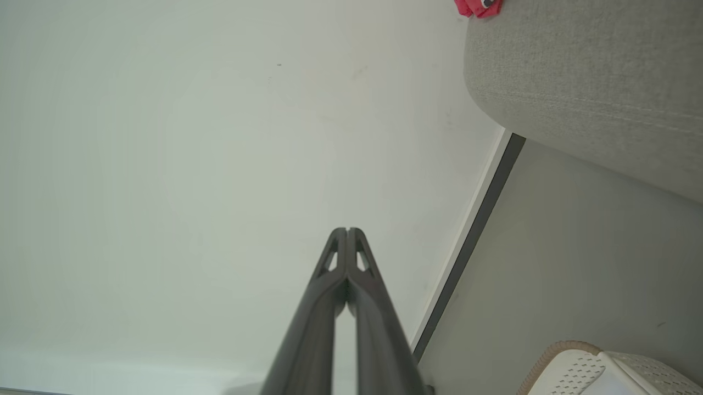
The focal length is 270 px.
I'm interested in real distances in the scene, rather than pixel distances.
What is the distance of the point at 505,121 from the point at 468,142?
0.338m

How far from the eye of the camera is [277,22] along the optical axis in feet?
1.661

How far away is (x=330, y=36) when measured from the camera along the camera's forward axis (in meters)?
0.524

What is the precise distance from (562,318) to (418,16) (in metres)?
0.656

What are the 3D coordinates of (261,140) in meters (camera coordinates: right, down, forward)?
(-0.204, -0.179, 0.611)

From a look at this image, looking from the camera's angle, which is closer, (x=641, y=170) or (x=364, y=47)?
(x=641, y=170)

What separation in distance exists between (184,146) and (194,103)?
0.100m

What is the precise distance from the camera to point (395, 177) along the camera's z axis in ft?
2.226

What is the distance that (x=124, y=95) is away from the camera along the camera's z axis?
0.543 metres

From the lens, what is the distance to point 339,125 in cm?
60.7

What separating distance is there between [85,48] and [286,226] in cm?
54.8

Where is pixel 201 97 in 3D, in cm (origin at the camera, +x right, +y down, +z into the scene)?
(-31.5, -25.7, 55.9)

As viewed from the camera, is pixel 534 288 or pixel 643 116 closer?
pixel 643 116

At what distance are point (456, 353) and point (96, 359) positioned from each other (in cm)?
123.3

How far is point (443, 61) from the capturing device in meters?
0.560

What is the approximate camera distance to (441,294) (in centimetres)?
88.0

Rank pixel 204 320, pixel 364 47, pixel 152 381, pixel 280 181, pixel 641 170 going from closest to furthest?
pixel 641 170
pixel 364 47
pixel 280 181
pixel 204 320
pixel 152 381

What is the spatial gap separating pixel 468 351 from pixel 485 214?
40.4 cm

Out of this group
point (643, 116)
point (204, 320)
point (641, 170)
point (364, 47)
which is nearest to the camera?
point (643, 116)

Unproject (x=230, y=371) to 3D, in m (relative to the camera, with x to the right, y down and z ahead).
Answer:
(-0.454, 0.579, 1.003)

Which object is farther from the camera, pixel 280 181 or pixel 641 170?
pixel 280 181

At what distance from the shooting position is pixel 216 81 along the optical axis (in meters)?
0.546

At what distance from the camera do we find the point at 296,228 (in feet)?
2.391
